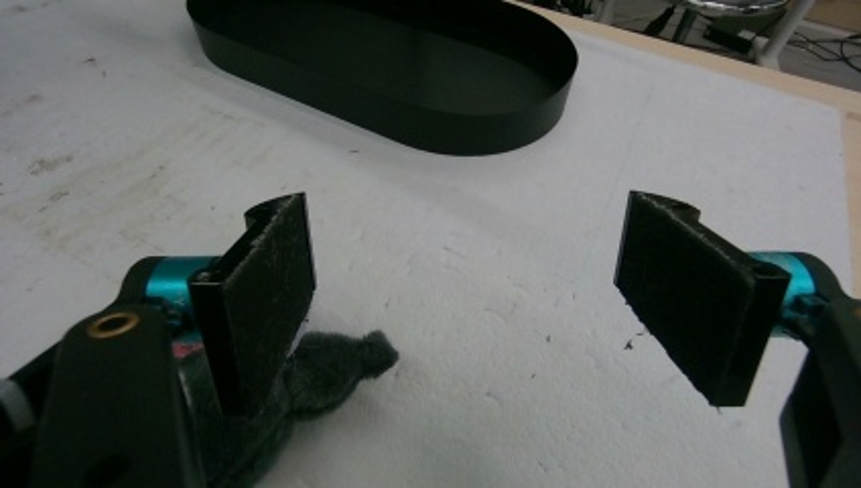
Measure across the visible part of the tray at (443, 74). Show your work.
True size ≈ 22.5 cm
Edges: (244, 77), (571, 77)
Apparent size = 571 - 244 = 327 px
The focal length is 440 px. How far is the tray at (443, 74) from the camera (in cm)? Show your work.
Depth = focal length · true size / apparent size = 440 · 22.5 / 327 = 30.3 cm
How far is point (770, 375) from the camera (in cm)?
18.6
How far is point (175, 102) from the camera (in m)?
0.291
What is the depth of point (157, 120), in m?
0.278
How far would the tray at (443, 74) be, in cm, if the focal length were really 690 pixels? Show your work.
Depth = focal length · true size / apparent size = 690 · 22.5 / 327 = 47.5 cm
